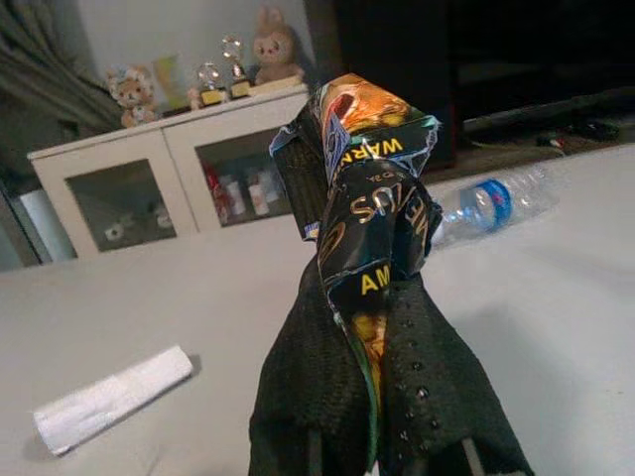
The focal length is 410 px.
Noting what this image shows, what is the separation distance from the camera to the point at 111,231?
107.1 centimetres

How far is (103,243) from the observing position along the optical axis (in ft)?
3.538

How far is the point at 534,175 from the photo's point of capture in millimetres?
443

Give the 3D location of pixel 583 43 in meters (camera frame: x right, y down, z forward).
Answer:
(0.583, -0.435, 0.892)

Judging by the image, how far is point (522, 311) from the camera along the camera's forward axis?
279mm

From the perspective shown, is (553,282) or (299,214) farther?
(553,282)

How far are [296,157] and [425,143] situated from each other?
7.1 centimetres

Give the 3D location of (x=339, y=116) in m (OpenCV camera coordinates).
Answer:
(0.004, -0.028, 0.092)

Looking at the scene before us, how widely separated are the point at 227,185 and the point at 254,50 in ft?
1.265

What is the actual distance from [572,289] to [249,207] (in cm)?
84.2

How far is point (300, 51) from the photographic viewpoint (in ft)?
3.614

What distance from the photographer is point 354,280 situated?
0.064 m

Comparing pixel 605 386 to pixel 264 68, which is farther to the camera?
pixel 264 68

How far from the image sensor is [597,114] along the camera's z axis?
955 millimetres

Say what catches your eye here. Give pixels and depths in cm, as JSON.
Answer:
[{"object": "crumpled snack wrapper", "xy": [372, 214], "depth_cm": 6.6}]

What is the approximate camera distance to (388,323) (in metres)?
0.066

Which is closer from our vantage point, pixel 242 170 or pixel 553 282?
pixel 553 282

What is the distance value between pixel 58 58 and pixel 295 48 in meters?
0.662
